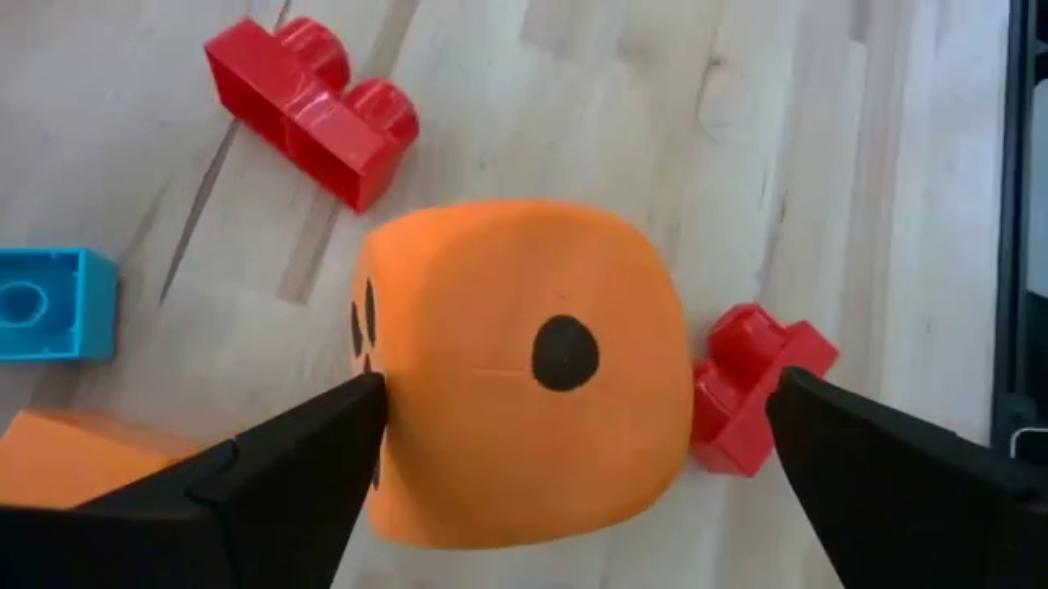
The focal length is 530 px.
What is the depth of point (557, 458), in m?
0.114
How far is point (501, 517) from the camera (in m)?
0.110
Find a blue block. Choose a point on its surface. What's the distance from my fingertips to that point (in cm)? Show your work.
Where the fingertips would meet: pixel (578, 392), depth ≈ 11.0 cm
Blue block: pixel (56, 280), depth ≈ 15.1 cm
Forward = object depth - fingertip depth = 15.1 - 11.0 = 4.1 cm
Right of the fingertips ≈ -14.6 cm
Down from the fingertips ≈ -2.4 cm
Straight-line distance = √(forward² + right² + down²) = √(4.1² + (-14.6)² + (-2.4)²) = 15.4 cm
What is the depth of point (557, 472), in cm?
11.4
